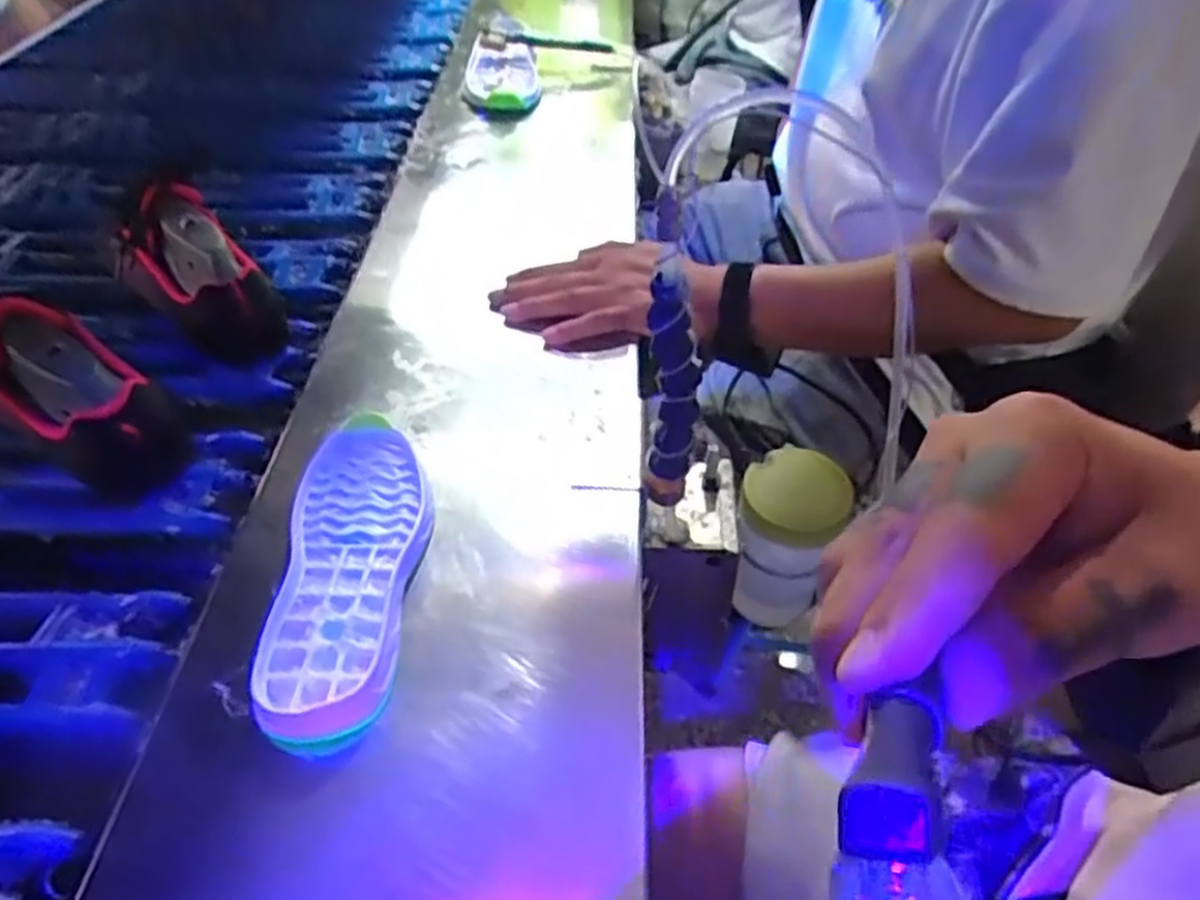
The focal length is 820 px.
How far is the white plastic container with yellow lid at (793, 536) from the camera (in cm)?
60.2
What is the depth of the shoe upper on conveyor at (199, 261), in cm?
64.9
